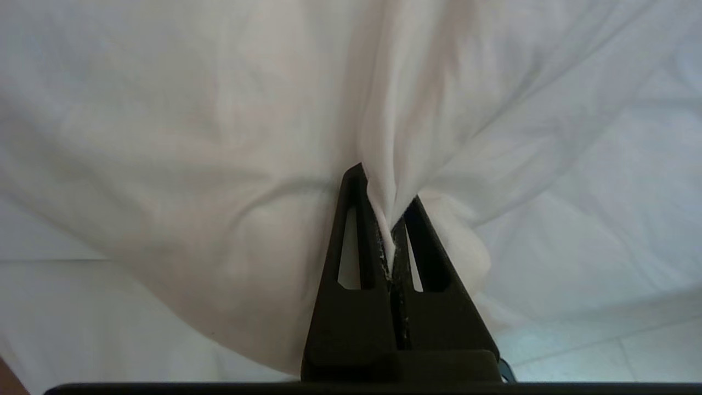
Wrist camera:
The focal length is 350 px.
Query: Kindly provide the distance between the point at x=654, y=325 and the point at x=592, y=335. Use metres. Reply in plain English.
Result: Measured point to point, the point at x=654, y=325 and the point at x=592, y=335 are 0.147 metres apart.
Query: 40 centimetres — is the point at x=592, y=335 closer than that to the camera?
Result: No.
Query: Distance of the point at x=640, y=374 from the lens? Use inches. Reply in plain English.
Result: Measured from the camera, the point at x=640, y=374 is 34.3 inches away.
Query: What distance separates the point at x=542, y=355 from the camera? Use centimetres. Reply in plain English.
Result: Seen from the camera, the point at x=542, y=355 lies at a depth of 88.9 centimetres.
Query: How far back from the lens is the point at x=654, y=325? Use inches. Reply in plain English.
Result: The point at x=654, y=325 has a depth from the camera of 33.9 inches.
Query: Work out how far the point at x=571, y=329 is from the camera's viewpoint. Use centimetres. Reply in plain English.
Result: Along the camera's viewing axis, the point at x=571, y=329 is 87.5 centimetres out.
